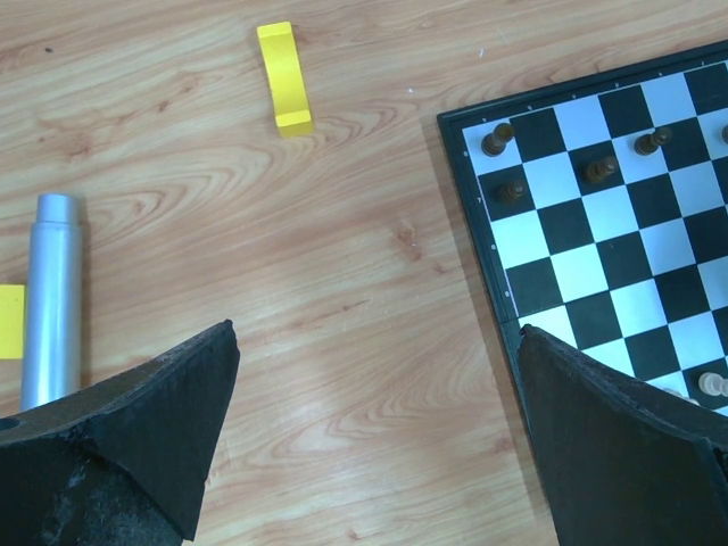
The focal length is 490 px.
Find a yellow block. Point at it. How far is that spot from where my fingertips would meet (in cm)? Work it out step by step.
Where the fingertips would meet: at (377, 335), depth ≈ 14.9 cm
Yellow block: at (6, 295), depth ≈ 33.0 cm
Ahead = object depth - fingertip depth = 33.0 - 14.9 = 18.1 cm
Right of the fingertips ≈ -25.3 cm
Down from the fingertips ≈ -0.5 cm
Straight-line distance = √(ahead² + right² + down²) = √(18.1² + (-25.3)² + (-0.5)²) = 31.1 cm
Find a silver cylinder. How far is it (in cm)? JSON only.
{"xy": [52, 319], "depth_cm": 32.5}
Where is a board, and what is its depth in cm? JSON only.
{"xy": [679, 264], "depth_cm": 36.3}
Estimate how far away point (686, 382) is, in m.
0.36
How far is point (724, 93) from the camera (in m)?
0.37
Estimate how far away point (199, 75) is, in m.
0.37
